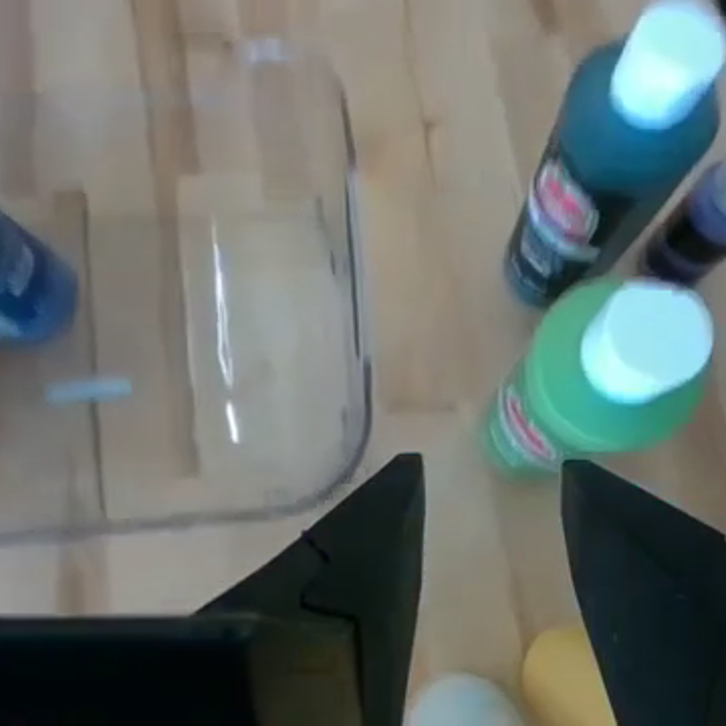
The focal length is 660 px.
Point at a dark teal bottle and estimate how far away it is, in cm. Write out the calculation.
Pixel: (634, 134)
Edges: (554, 128), (682, 178)
Size in pixels = √((682 − 554)² + (178 − 128)²) = 137 px
True size ≈ 4.4 cm
Depth = focal length × true size ÷ size in pixels = 660 × 4.4 ÷ 137 = 21.2 cm
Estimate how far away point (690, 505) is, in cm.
31.3
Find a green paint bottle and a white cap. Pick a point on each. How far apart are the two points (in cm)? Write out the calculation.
Green paint bottle: at (601, 390), depth ≈ 17.4 cm
White cap: at (646, 339), depth ≈ 15.8 cm
Difference across the image ≈ 1.4 cm
Depth difference = 17.4 − 15.8 = 1.6 cm
Straight-line distance = √(difference across the image² + depth difference²) = √(1.4² + 1.6²) = 2.1 cm
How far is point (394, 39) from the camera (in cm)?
36.6
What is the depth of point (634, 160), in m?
0.20
